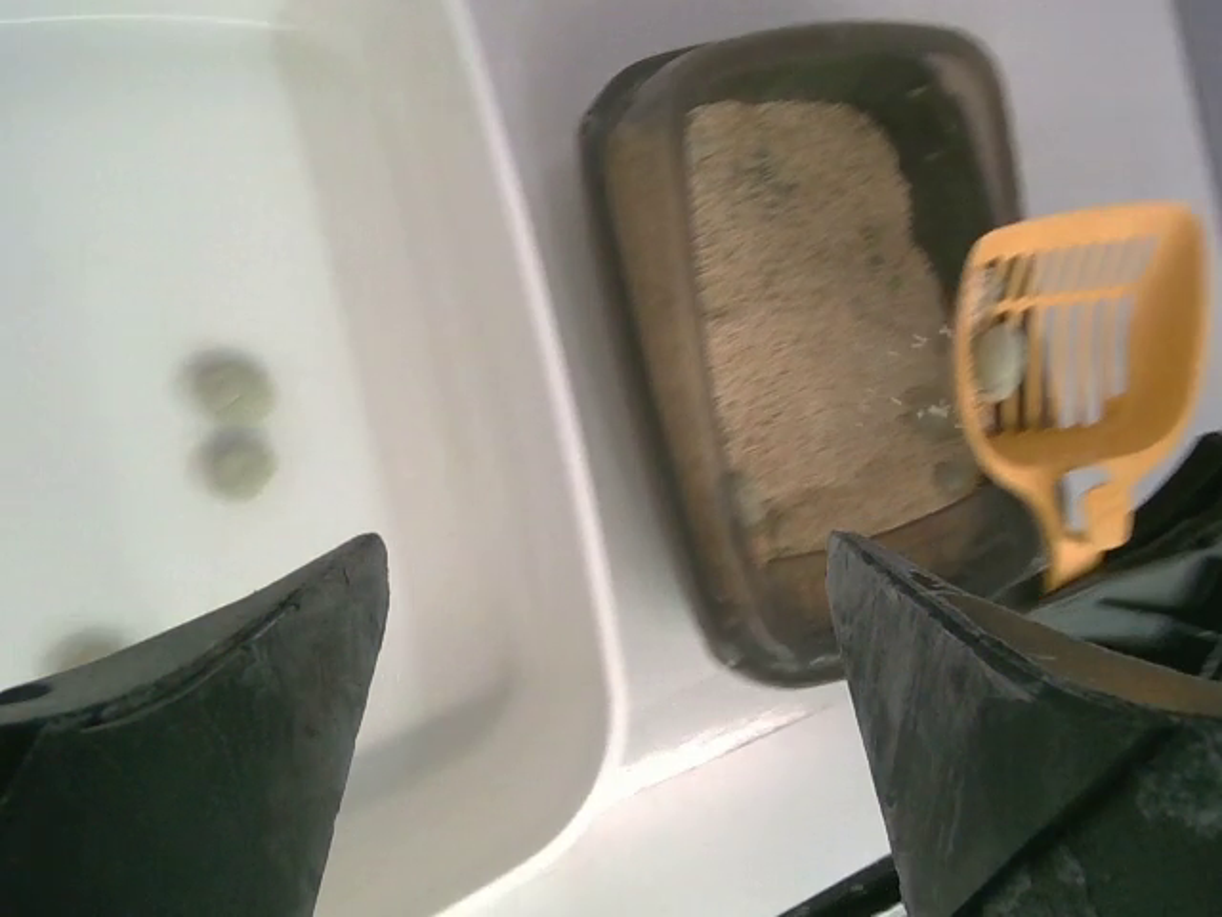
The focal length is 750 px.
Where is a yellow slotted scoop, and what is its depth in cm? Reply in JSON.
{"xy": [1083, 306], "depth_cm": 31.2}
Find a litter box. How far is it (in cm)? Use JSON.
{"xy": [927, 86], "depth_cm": 44.0}
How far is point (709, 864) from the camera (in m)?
0.449
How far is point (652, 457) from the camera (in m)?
0.400
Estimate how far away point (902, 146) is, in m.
0.493
